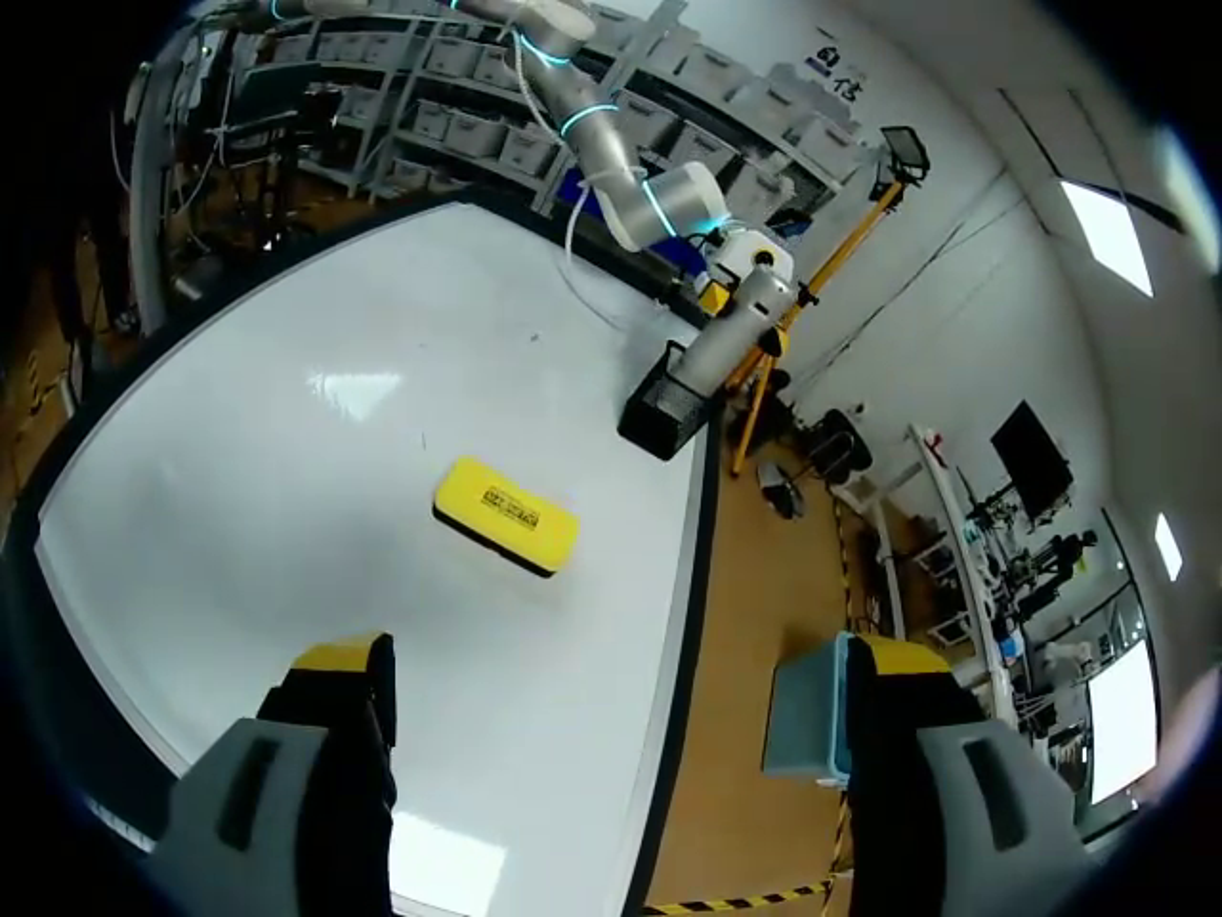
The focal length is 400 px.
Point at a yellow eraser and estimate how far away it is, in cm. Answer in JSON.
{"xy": [478, 501], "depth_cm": 28.8}
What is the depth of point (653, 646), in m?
0.31
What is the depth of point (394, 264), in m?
0.42
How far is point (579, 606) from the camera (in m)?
0.30
